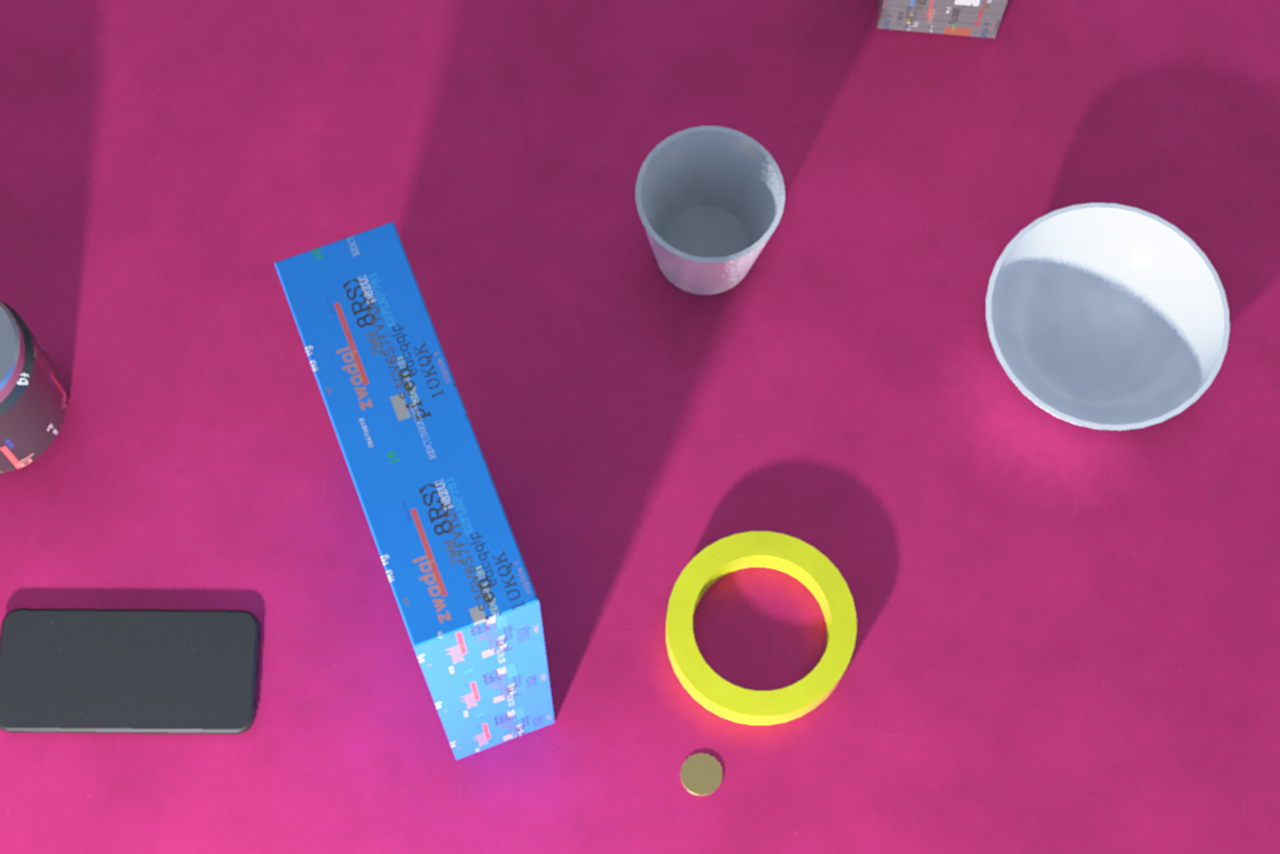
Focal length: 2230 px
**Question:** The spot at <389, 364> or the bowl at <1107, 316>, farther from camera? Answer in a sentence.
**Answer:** The bowl at <1107, 316> is the more distant one.

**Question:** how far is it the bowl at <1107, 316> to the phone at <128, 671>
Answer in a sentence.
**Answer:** I'd say 59 cm.

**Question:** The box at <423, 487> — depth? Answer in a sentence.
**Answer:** I'd estimate 98 cm.

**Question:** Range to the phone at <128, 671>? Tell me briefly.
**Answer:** Close to 122 cm.

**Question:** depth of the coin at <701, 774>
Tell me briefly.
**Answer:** Looks like 121 cm.

